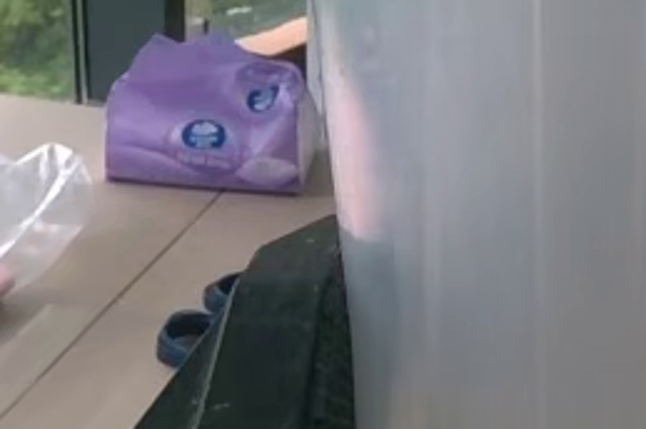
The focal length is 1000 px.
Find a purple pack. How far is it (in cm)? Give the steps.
Location: (203, 115)
Edges: (207, 188), (218, 39)
Apparent size = √((218 - 207)² + (188 - 39)²) = 149 px
Actual size ≈ 8.7 cm
Distance = focal length · actual size / apparent size = 1000 · 8.7 / 149 = 58.4 cm
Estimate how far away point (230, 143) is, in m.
0.560
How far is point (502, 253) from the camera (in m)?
0.072
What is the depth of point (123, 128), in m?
0.546
